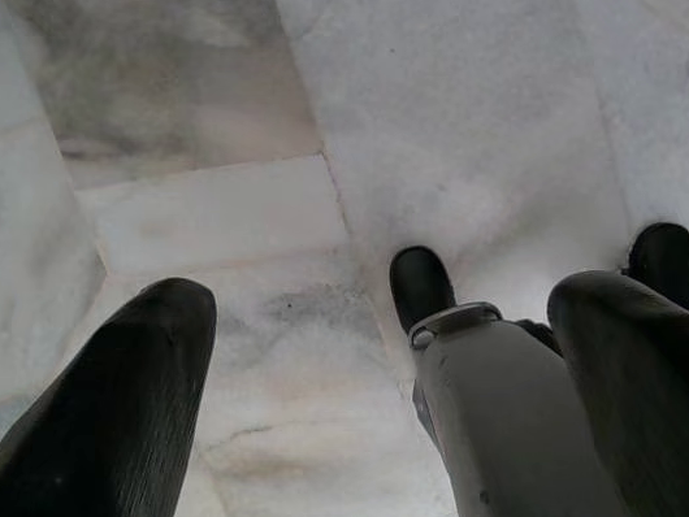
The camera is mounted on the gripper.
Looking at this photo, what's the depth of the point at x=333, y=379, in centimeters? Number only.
64.6
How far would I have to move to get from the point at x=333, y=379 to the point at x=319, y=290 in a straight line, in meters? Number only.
0.112
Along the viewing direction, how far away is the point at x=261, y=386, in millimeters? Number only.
655
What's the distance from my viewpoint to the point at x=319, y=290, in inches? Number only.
25.0
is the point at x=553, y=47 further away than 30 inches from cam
No
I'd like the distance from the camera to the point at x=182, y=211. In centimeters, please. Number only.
63.8
